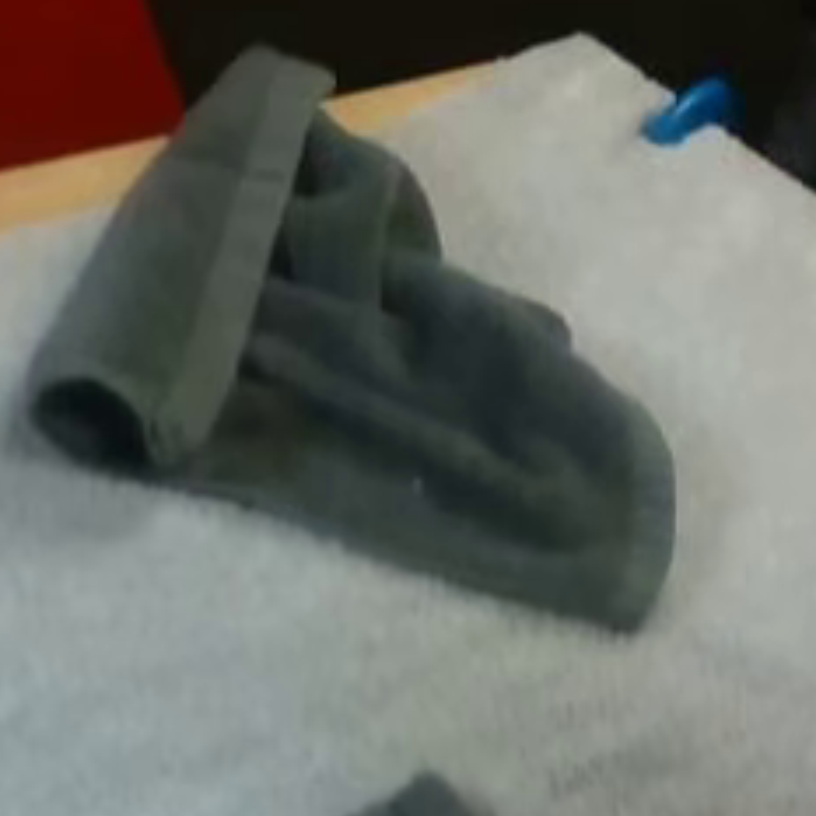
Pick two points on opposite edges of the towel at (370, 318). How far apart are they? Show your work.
Physical size: about 16.8 cm
Endpoints: (107, 232), (640, 407)
Size in pixels = sqrt((640 - 107)^2 + (407 - 232)^2) = 561 px
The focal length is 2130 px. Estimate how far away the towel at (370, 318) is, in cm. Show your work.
Depth = focal length * physical size / size in pixels = 2130 * 16.8 / 561 = 63.8 cm
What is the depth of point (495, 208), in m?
0.731
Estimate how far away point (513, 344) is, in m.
0.638
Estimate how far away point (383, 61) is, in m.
1.122
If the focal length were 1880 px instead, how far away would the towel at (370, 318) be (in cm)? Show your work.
Depth = focal length * physical size / size in pixels = 1880 * 16.8 / 561 = 56.3 cm
